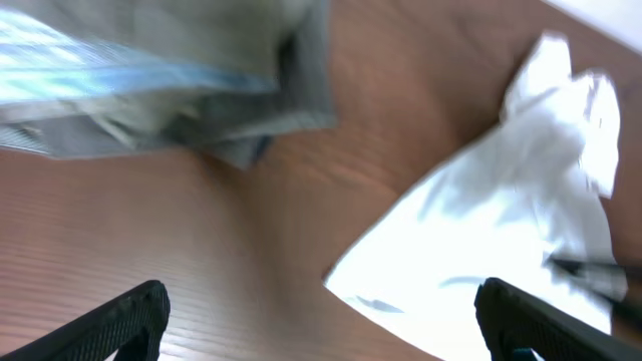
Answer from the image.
Quick sanity check: is the white cloth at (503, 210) closer than 50 centimetres to the end effector tips? Reply YES or NO.
YES
